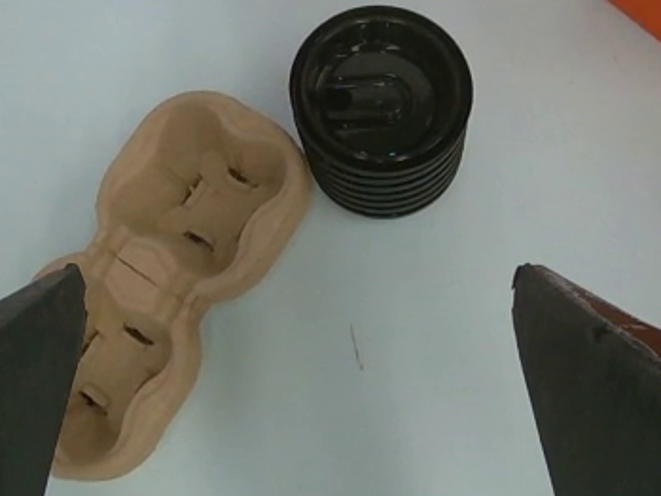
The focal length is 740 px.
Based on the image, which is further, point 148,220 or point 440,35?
point 148,220

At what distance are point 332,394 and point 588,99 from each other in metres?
0.225

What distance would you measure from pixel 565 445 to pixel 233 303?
1.080ft

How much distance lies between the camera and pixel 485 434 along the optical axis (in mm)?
397

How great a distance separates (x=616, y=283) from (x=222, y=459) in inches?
9.28

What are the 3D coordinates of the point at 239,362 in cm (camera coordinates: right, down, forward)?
(-5.3, 6.5, 43.0)

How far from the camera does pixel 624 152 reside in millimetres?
420

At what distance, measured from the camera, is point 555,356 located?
127 mm

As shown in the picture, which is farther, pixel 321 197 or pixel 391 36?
pixel 321 197

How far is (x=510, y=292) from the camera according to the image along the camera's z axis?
0.412 meters

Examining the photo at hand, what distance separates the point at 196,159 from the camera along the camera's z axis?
43.5cm

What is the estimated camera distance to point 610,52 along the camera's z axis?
17.15 inches

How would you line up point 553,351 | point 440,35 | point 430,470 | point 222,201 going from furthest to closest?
point 222,201
point 430,470
point 440,35
point 553,351

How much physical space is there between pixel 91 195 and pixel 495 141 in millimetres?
257

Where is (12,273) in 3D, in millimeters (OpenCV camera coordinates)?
(-205, 16, 471)

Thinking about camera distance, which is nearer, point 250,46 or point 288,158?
point 288,158

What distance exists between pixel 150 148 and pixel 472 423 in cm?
22.9

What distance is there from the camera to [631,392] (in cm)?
9.9

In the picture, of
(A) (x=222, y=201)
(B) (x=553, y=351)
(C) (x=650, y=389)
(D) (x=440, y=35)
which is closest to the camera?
(C) (x=650, y=389)

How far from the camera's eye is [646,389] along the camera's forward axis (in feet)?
0.309

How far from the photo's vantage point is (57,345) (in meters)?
0.133

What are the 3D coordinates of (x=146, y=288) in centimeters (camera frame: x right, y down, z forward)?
(-9.6, 2.1, 38.3)

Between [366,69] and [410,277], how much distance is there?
0.397ft
